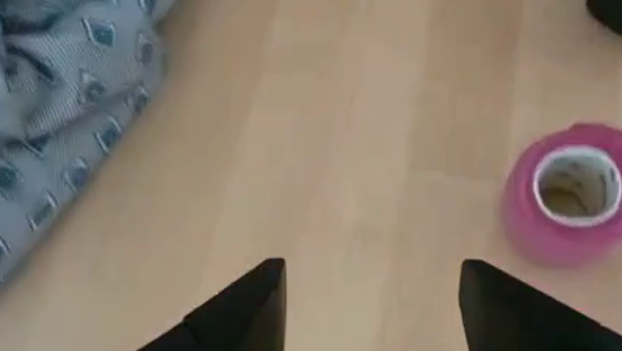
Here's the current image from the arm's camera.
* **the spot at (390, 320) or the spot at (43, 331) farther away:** The spot at (43, 331)
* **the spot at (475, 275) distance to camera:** 9.8 centimeters
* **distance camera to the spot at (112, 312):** 26.8 centimeters
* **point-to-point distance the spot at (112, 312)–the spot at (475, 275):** 22.5 centimeters
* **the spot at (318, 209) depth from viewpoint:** 26.4 centimeters
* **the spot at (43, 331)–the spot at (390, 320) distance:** 18.7 centimeters
